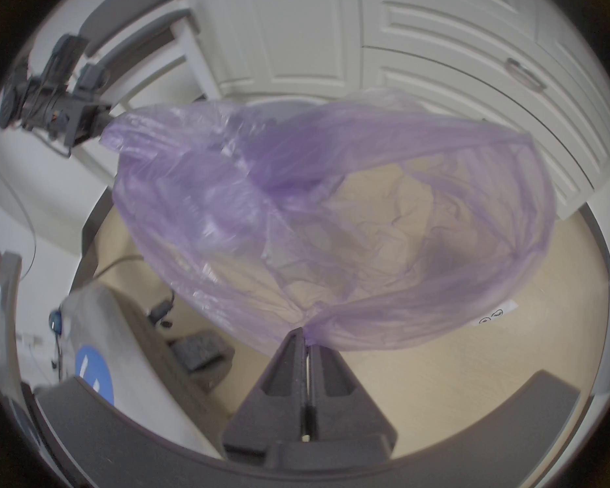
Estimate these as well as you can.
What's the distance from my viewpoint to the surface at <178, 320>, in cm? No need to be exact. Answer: 33 centimeters
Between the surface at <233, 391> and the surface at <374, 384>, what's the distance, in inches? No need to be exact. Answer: 10 inches
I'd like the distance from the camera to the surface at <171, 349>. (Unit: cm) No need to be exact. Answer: 17 centimeters
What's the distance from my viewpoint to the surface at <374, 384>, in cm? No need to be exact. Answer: 24 centimeters
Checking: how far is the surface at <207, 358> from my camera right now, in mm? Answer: 196 millimeters
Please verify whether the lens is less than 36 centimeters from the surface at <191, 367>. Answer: yes
